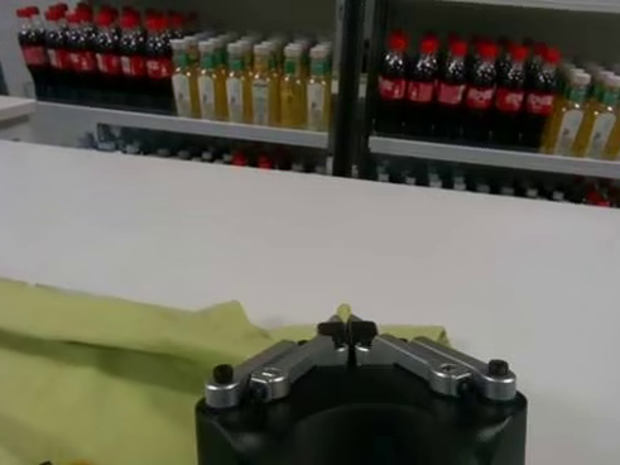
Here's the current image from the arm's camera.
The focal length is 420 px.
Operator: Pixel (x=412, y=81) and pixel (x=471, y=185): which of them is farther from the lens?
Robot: pixel (x=471, y=185)
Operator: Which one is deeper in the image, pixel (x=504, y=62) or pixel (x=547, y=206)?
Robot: pixel (x=504, y=62)
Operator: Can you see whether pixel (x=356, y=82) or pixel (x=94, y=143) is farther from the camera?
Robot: pixel (x=94, y=143)
